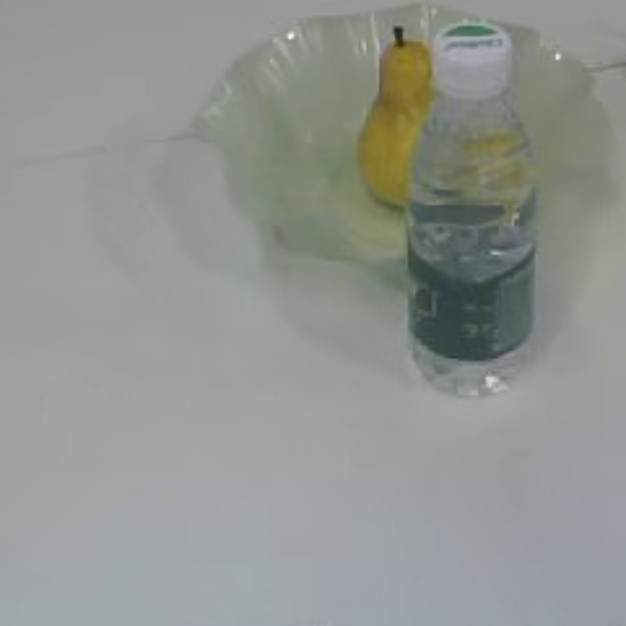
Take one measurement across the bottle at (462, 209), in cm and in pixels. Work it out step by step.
Real span: about 5.4 cm
Edge pixels: (409, 209), (533, 209)
Span in pixels = 533 - 409 = 124 px
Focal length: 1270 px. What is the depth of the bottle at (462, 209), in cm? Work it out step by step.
Depth = focal length * real span / span in pixels = 1270 * 5.4 / 124 = 55.3 cm
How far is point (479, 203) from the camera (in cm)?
53.6
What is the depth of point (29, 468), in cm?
58.9
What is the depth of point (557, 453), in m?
0.591
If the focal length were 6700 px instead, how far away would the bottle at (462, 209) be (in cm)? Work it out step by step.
Depth = focal length * real span / span in pixels = 6700 * 5.4 / 124 = 291.8 cm
